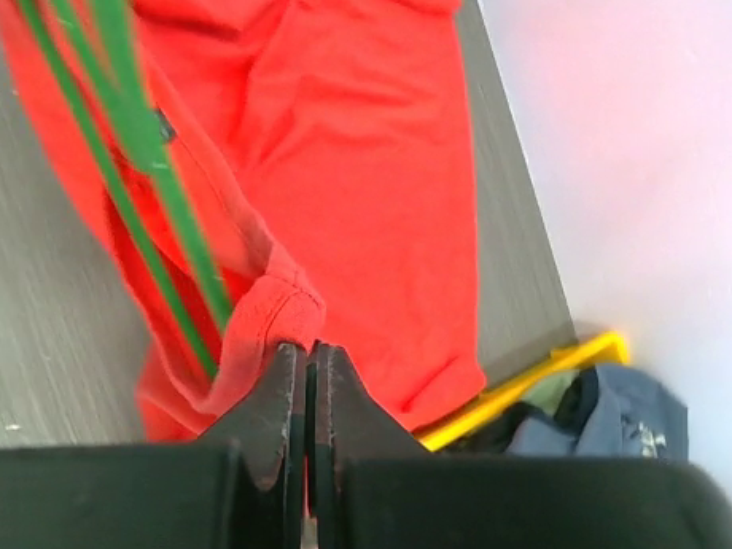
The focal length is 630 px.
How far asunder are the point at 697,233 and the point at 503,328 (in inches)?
8.46

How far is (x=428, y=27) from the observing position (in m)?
0.693

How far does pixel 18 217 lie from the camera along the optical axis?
450 millimetres

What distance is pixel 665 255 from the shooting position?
2.179 ft

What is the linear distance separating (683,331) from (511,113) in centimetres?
31.1

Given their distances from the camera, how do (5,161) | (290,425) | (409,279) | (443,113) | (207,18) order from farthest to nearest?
(443,113), (409,279), (207,18), (5,161), (290,425)

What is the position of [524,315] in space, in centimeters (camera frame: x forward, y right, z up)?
(73.2, 18.2, -4.8)

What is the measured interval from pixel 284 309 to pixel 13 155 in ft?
1.329

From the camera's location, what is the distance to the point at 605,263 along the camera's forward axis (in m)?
0.719

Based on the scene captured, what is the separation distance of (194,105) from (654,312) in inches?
20.52

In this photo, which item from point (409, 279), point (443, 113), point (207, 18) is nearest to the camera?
point (207, 18)

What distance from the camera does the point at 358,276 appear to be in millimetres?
606

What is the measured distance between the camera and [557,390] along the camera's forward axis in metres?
0.632

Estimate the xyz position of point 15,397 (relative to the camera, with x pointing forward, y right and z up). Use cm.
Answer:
(43.5, -25.6, -8.9)

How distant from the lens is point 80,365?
1.515 feet

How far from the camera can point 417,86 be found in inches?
26.54

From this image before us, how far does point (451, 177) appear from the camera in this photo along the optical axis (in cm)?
68.9

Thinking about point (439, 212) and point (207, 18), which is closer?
point (207, 18)

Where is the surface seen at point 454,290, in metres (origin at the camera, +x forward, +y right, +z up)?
(0.670, 0.093, -0.017)

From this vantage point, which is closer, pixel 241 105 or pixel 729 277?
pixel 241 105

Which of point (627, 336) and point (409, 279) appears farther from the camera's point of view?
point (627, 336)

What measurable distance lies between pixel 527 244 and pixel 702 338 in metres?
0.206

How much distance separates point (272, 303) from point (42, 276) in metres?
0.380
